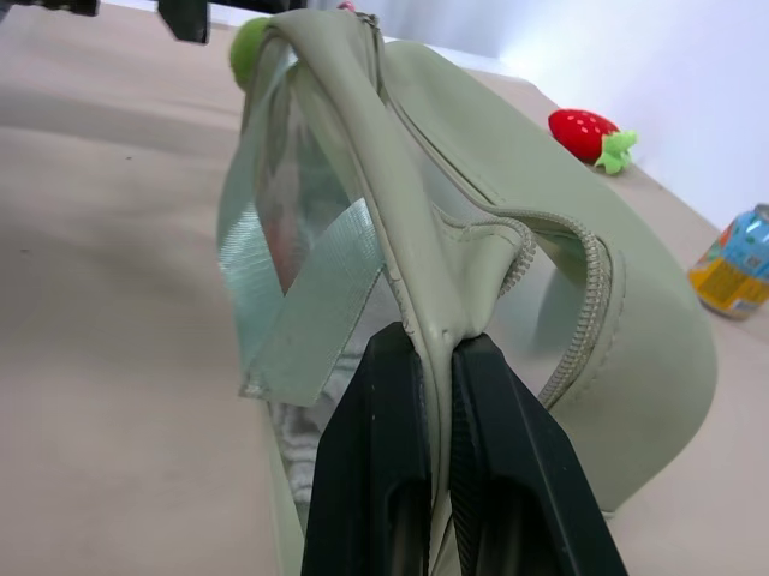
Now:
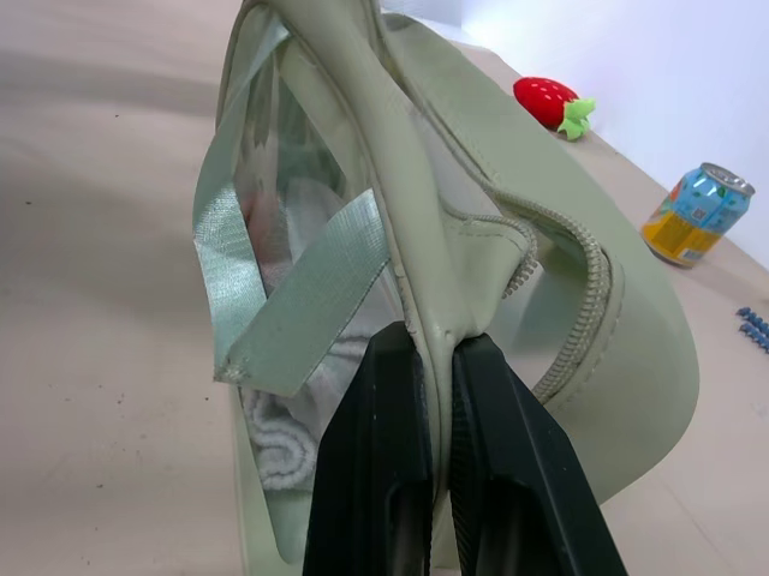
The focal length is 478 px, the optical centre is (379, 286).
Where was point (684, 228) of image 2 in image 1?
[735, 277]
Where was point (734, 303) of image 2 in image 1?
out of view
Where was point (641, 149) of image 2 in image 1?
[687, 184]
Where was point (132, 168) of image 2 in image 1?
[138, 213]
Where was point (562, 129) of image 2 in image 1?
[600, 163]
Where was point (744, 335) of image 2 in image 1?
out of view
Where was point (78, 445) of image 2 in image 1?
[29, 528]
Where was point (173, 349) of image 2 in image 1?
[151, 415]
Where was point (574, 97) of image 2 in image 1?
[614, 130]
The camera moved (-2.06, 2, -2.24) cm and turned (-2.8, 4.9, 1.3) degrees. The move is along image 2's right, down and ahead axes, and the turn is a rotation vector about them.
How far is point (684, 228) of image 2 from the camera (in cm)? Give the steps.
In image 1: (735, 277)
Lens distortion: small
Without the rotation = (735, 277) rotated by (2.8, -4.9, -1.3) degrees = (675, 248)
Disparity in y = 248 − 228 = 20 px
Pixels from centre = 248 − 286 = -38 px
Depth = (focal length × move down − pixels from centre × move ahead) / disparity = (478 × 2 − (-38) × (-2.24)) / 20 = (956 − 85.12) / 20 = 870.88 / 20 = 43.5 cm
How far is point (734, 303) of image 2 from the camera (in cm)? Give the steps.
In image 1: out of view, so can't triangulate
Estimated depth ≈ 43.9 cm
